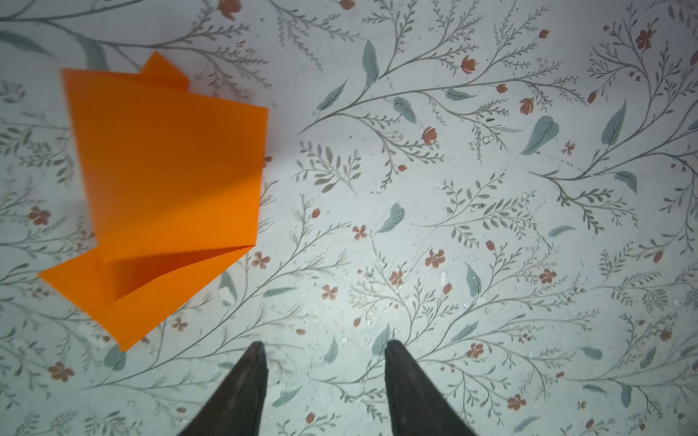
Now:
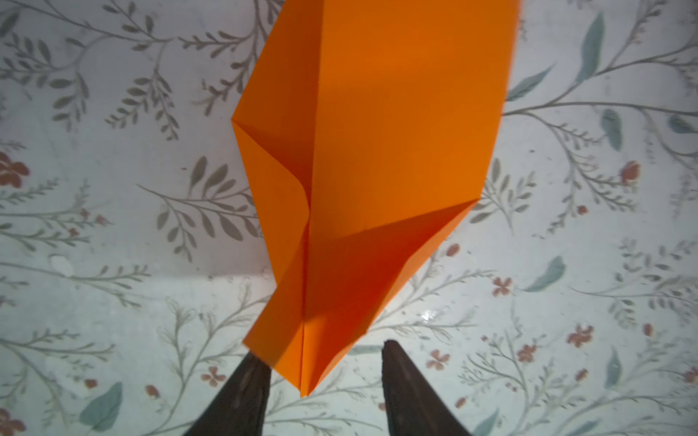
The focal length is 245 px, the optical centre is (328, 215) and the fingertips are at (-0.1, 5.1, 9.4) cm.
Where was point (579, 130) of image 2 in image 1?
[380, 116]
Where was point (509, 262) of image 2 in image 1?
[360, 214]
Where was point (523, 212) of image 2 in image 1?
[358, 178]
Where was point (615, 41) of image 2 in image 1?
[385, 54]
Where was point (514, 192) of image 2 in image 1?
[347, 166]
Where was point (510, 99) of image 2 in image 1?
[323, 108]
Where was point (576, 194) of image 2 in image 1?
[393, 158]
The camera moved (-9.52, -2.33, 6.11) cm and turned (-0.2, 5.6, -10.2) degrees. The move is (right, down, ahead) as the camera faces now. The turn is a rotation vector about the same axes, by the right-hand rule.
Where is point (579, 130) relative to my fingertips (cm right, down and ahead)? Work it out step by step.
Match in image 1: (380, 116)
Lens distortion: small
Without the rotation = (380, 116) rotated by (0.2, -5.6, 10.2) degrees = (372, 125)
Parallax in x = 372 − 579 = -207 px
Pixels from centre = 372 − 328 = 44 px
Depth = (focal length × move right − pixels from centre × move ahead) / parallax = (245 × (-9.52) − 44 × 6.11) / (-207) = (-2332.4 − 268.84) / (-207) = -2601.24 / (-207) = 12.6 cm
Right of the camera ≈ 13.0 cm
Down from the camera ≈ -4.1 cm
Offset = (right, down, depth) − fingertips = (13.0, -4.1, 12.6) − (-0.1, 5.1, 9.4) = (13.1, -9.2, 3.2) cm
Between the fingers? no
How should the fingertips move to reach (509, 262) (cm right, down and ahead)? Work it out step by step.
Match in image 1: (360, 214)
Lens distortion: small
Without the rotation = (360, 214) rotated by (0.2, -5.6, 10.2) degrees = (336, 217)
Parallax in x = 336 − 509 = -173 px
Pixels from centre = 336 − 328 = 8 px
Depth = (focal length × move right − pixels from centre × move ahead) / parallax = (245 × (-9.52) − 8 × 6.11) / (-173) = (-2332.4 − 48.88) / (-173) = -2381.28 / (-173) = 13.8 cm
Right of the camera ≈ 10.3 cm
Down from the camera ≈ 2.5 cm
Offset = (right, down, depth) − fingertips = (10.3, 2.5, 13.8) − (-0.1, 5.1, 9.4) = (10.4, -2.6, 4.4) cm
Between the fingers? no
